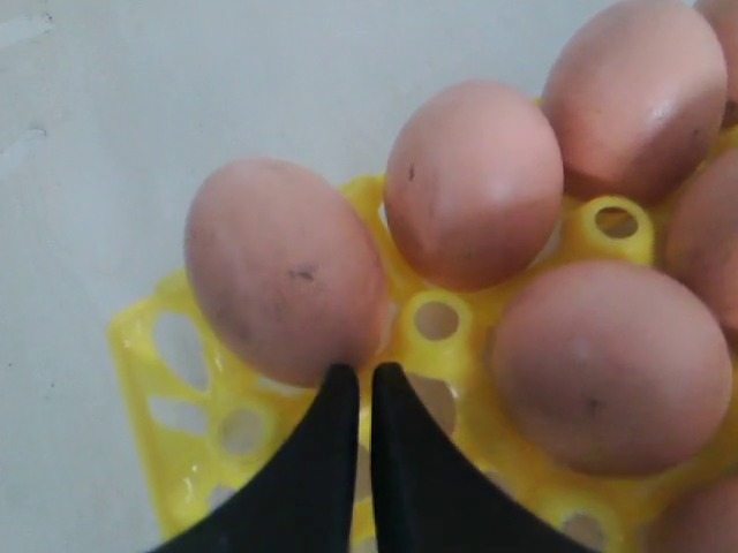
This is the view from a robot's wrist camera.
how far between the point at <344, 42> and the egg located at <283, 271>
Options: 16.7cm | 31.3cm | 8.9cm | 58.6cm
-> 16.7cm
Give me the range from the camera to the point at <447, 105>.
Options: 26.2cm | 5.8cm | 55.7cm | 12.3cm
-> 12.3cm
Quick one: depth of the egg located at <283, 271>?
Options: 16.4cm | 11.3cm
-> 11.3cm
How far does the point at <551, 20> lie from the point of view of this shot?
Options: 51.5cm | 24.1cm
-> 24.1cm
